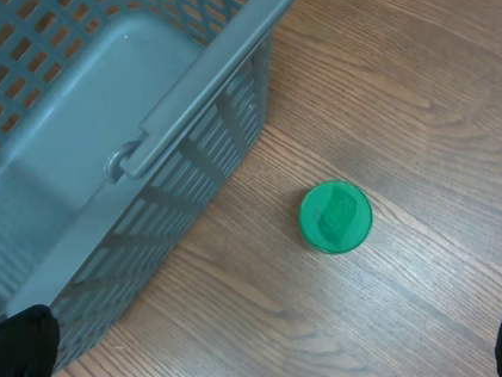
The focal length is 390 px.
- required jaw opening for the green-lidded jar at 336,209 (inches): 2.6
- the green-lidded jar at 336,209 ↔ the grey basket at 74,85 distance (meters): 0.331
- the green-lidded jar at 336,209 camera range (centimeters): 34.9
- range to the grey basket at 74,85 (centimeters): 44.5
